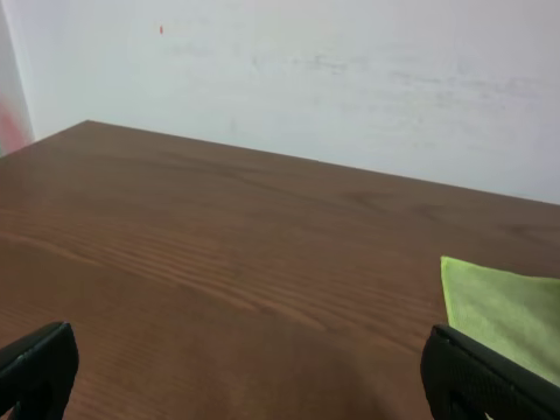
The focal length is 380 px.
In the real scene, the spot at (x=57, y=385) and the spot at (x=315, y=177) are separated by 0.511 m, point to point.
In the real scene, the spot at (x=274, y=371) and the spot at (x=488, y=216) are separated by 0.384 m, point to point.
In the real scene, the spot at (x=294, y=51) and the spot at (x=461, y=397) are separated by 0.590 m, point to point.
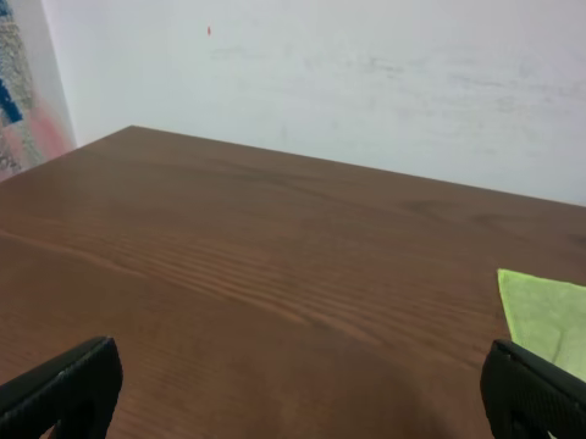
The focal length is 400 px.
In the real scene, the spot at (x=10, y=60) and the spot at (x=47, y=64) are separated by 0.069 m, point to point.
In the real scene, the spot at (x=101, y=342) and the spot at (x=138, y=146) are separated by 0.623 m, point to point.
In the real scene, the spot at (x=413, y=33) and the spot at (x=543, y=104) are separated by 0.204 m, point to point.
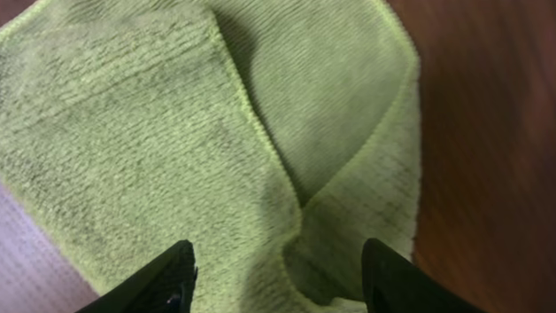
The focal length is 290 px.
In the real scene, the spot at (x=7, y=199) and the spot at (x=505, y=295) are separated by 0.277 m, point to point.
In the real scene, the spot at (x=50, y=182) and the spot at (x=20, y=174) are separated by 0.013 m, point to point.
In the real scene, the spot at (x=389, y=223) and the spot at (x=426, y=207) are separated by 0.040 m, point to point.
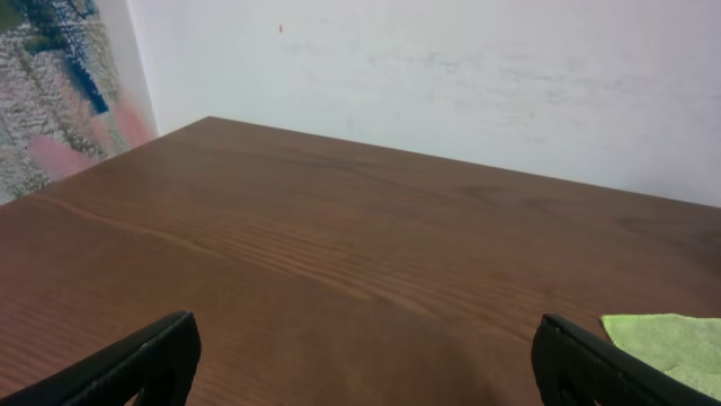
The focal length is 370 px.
In the real scene, the spot at (x=607, y=78) and the spot at (x=15, y=70) are separated by 0.909 m, point to point.
In the real scene, the spot at (x=562, y=140) and the spot at (x=418, y=347) are separated by 0.447 m, point to point.
In the real scene, the spot at (x=339, y=293) and the spot at (x=701, y=325) are separated by 0.326 m, point to point.
